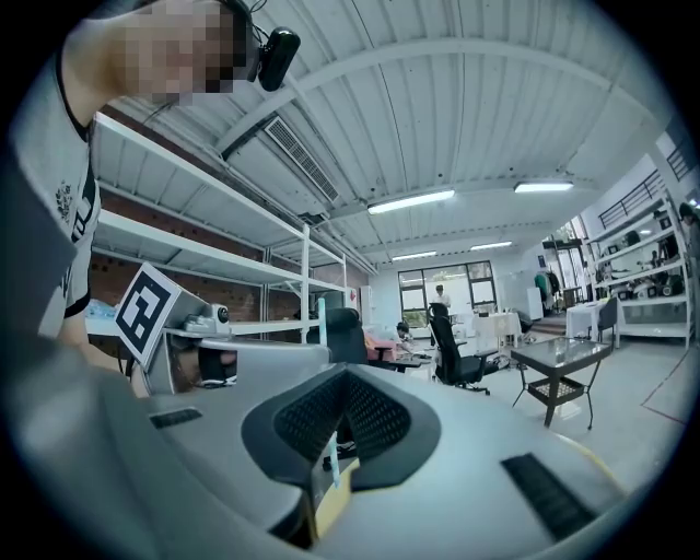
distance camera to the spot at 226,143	101 cm.
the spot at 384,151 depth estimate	149 cm.
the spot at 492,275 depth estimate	369 cm.
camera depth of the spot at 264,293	155 cm.
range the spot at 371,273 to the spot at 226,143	392 cm.
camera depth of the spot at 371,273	440 cm.
